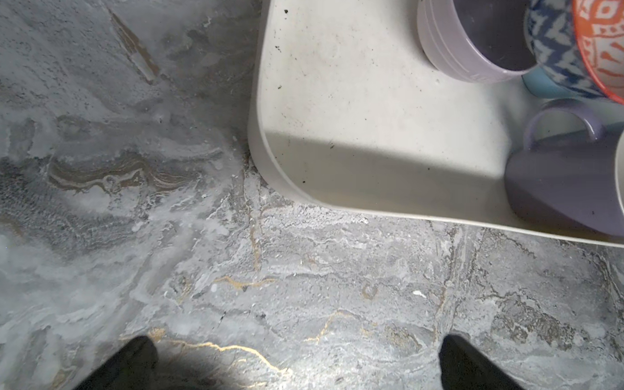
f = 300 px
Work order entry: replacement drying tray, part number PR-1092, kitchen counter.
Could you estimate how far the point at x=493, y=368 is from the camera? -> Looks like 7.9 centimetres.
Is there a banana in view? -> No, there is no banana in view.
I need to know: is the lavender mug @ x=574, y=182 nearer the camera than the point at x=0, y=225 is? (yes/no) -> no
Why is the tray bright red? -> The tray isn't red; it is white or cream.
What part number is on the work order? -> PR-1092
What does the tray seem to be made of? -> Smooth plastic, it seems
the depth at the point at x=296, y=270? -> Estimated at 23.1 centimetres.
